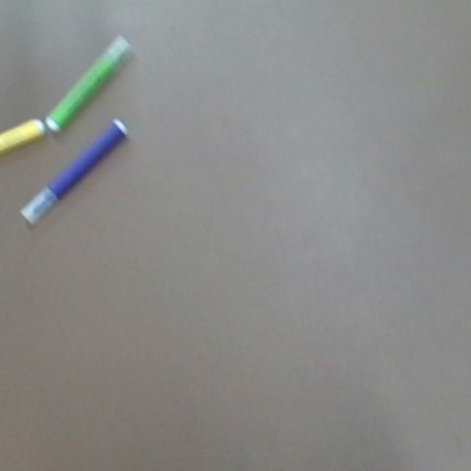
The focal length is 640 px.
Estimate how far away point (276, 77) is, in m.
0.600
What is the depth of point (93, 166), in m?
0.625
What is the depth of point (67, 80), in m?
0.724
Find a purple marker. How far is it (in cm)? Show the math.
Location: (68, 178)
Opposite edges: (25, 219), (123, 125)
Span in pixels = √((123 − 25)² + (219 − 125)²) = 136 px
Actual span ≈ 13.2 cm
Depth = focal length × actual span / span in pixels = 640 × 13.2 / 136 = 62.1 cm
